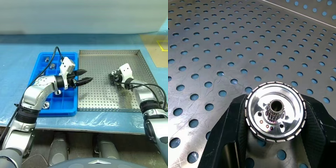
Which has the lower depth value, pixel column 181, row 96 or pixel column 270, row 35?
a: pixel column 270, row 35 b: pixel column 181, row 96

b

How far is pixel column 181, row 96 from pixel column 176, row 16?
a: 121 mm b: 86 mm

a

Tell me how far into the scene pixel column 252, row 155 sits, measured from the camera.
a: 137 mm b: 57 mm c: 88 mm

c

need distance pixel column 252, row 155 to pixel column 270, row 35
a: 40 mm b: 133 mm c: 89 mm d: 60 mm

b

